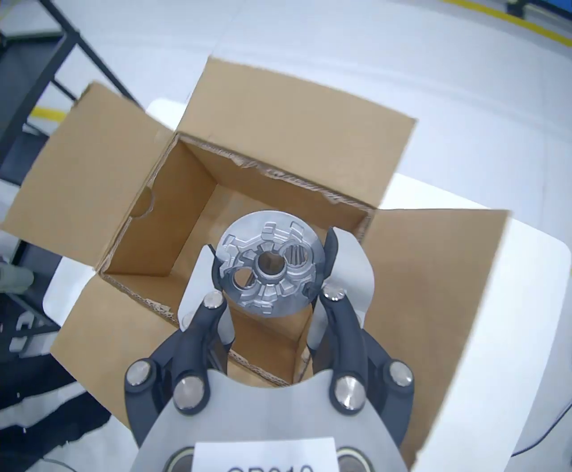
1. Farther one, pixel (349, 59) or the round machined metal disc seen at (249, 232)?
pixel (349, 59)
2. Who is nearer to the camera, pixel (384, 48) or pixel (417, 251)?
pixel (417, 251)
3. What's the distance from my viewpoint to pixel (132, 86)? Report lengths in feet. A rough figure will do. Digits only.
4
4. Taking depth into account, what's the distance between pixel (327, 81) and the round machined metal disc seen at (249, 232)? Report lengths in feet. A rough figure will do. Digits only.
5
5. What depth would a depth sensor at the camera report for pixel (128, 42)? Report lengths in feet. A rough figure will do. Digits only.
5
6. Please determine whether pixel (327, 81) is closer to the camera than pixel (224, 377). (Y/N)
N
7. Say how far pixel (128, 42) is from pixel (384, 48). Report lengths in feet. A rough figure will do. Digits only.
6
